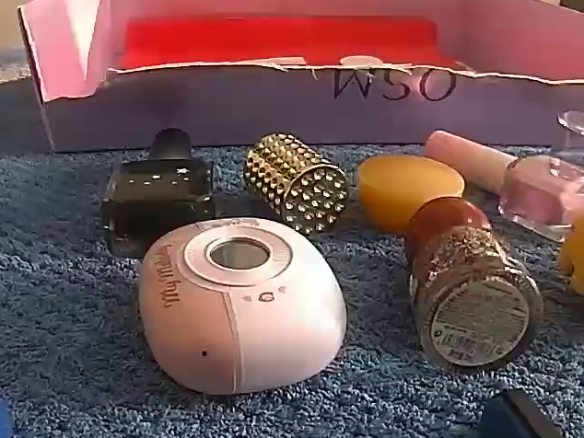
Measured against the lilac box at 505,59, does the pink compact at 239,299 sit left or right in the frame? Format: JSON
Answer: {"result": "left"}
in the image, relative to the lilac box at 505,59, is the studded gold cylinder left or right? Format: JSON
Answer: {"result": "left"}
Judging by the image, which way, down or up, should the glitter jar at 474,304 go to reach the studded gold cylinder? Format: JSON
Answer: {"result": "up"}
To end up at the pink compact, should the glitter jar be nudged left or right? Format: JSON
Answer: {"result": "left"}
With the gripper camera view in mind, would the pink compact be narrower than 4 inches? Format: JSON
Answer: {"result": true}
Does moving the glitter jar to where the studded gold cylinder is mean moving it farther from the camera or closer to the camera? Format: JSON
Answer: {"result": "farther"}
